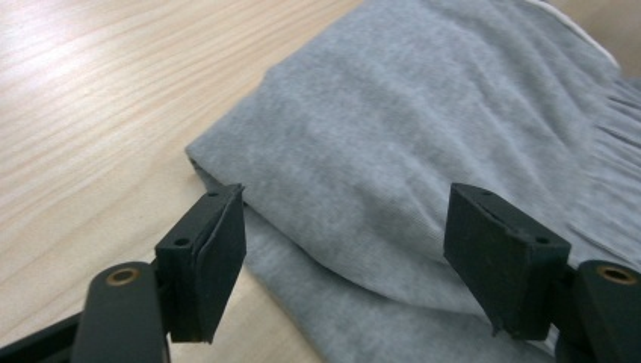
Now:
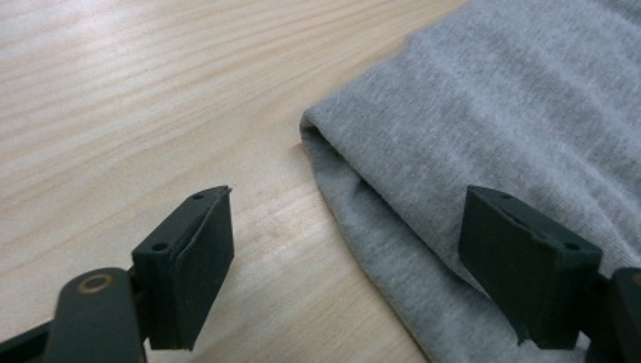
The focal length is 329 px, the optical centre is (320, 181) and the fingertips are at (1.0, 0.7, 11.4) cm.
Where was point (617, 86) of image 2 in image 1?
[442, 86]
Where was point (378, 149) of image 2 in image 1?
[240, 171]
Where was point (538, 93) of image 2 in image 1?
[372, 102]
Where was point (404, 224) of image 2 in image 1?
[275, 228]
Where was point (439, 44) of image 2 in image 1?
[289, 74]
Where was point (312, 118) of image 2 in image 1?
[190, 154]
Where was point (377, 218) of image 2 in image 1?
[259, 226]
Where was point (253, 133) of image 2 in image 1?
[155, 170]
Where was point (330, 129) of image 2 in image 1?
[203, 160]
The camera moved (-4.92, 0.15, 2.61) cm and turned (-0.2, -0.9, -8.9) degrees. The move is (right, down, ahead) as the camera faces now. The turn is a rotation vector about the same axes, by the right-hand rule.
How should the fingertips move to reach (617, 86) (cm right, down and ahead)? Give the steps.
In image 1: (442, 86)
Lens distortion: small
With the camera's turn undone = (442, 86) rotated by (0.2, 0.9, 8.9) degrees = (461, 105)
Parallax in x = 461 - 617 = -156 px
Pixels from centre = 461 - 320 = 141 px
Depth = (focal length * move right - pixels from centre * move ahead) / parallax = (329 * (-4.92) - 141 * 2.61) / (-156) = (-1618.68 - 368.01) / (-156) = -1986.69 / (-156) = 12.7 cm
Right of the camera = (x - centre x) * depth / focal length = (617 - 320) * 12.7 / 329 = 11.5 cm
Down from the camera = (y - centre y) * depth / focal length = (86 - 181) * 12.7 / 329 = -3.7 cm
From the fingertips = (right, down, depth) - fingertips = (11.5, -3.7, 12.7) - (1.0, 0.7, 11.4) = (10.5, -4.4, 1.3) cm
Between the fingers? no
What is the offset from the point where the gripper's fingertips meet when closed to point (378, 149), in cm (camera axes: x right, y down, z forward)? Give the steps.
In image 1: (240, 171)
Lens distortion: small
With the camera's turn undone = (240, 171) rotated by (0.2, 0.9, 8.9) degrees = (248, 158)
Parallax in x = 248 - 378 = -130 px
Pixels from centre = 248 - 320 = -72 px
Depth = (focal length * move right - pixels from centre * move ahead) / parallax = (329 * (-4.92) - (-72) * 2.61) / (-130) = (-1618.68 - (-187.92)) / (-130) = -1430.76 / (-130) = 11.0 cm
Right of the camera = (x - centre x) * depth / focal length = (378 - 320) * 11.0 / 329 = 1.9 cm
Down from the camera = (y - centre y) * depth / focal length = (149 - 181) * 11.0 / 329 = -1.1 cm
From the fingertips = (right, down, depth) - fingertips = (1.9, -1.1, 11.0) - (1.0, 0.7, 11.4) = (0.9, -1.8, -0.4) cm
Between the fingers? no
